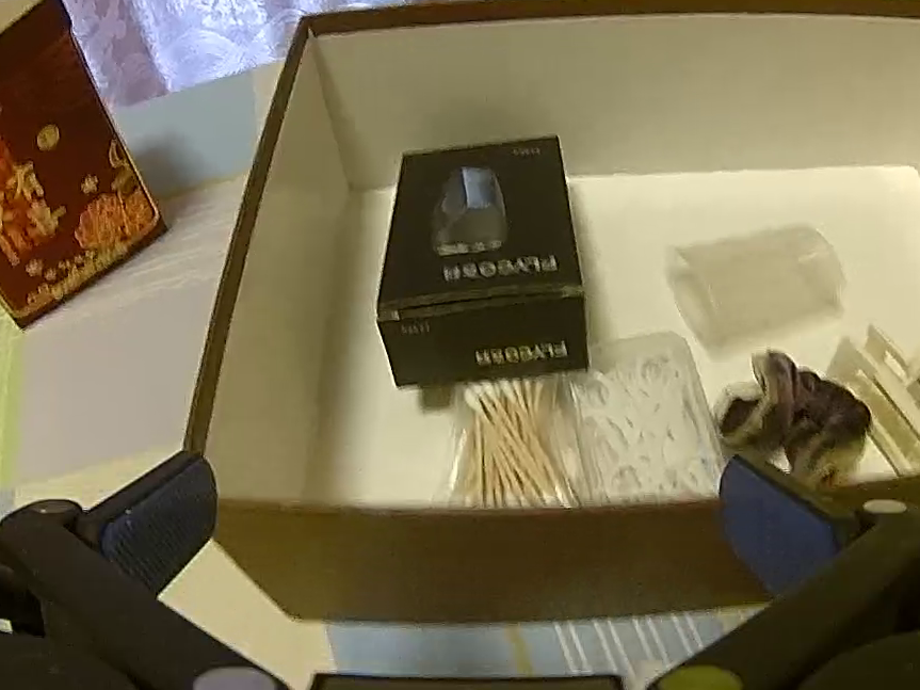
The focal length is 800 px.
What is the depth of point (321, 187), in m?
0.38
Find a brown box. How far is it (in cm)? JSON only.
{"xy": [475, 578], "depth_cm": 23.4}
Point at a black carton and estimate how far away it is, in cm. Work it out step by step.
Pixel: (483, 258)
Edge pixels: (380, 276), (578, 254)
Size in pixels = sqrt((578 - 380)^2 + (276 - 254)^2) = 199 px
Real size ≈ 7.9 cm
Depth = focal length * real size / size in pixels = 800 * 7.9 / 199 = 31.8 cm
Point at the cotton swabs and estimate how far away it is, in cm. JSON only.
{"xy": [513, 455], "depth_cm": 30.4}
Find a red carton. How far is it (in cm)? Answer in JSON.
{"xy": [22, 167], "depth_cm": 33.1}
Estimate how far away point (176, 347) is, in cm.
38.2
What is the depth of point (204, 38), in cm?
134.6
